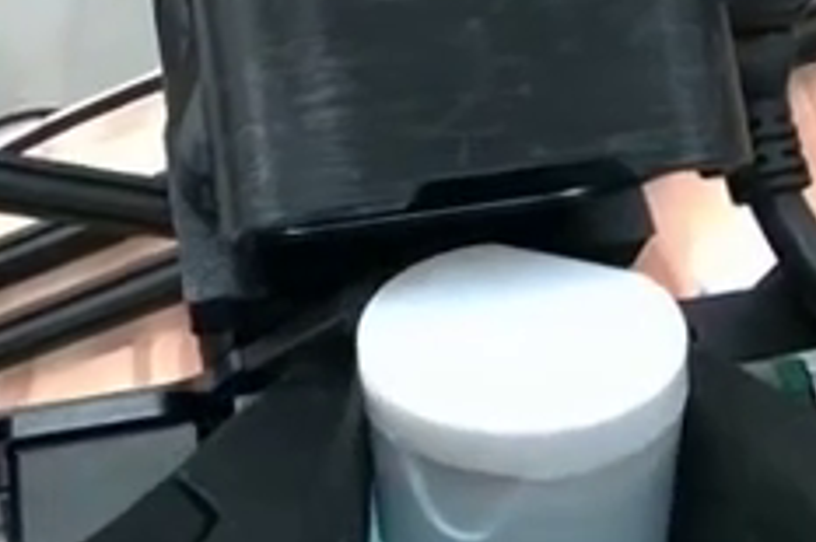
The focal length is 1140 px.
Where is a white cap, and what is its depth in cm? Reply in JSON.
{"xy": [520, 340], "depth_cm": 9.3}
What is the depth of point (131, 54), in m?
2.21
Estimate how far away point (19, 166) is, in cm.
50.1
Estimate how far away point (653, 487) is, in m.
0.09
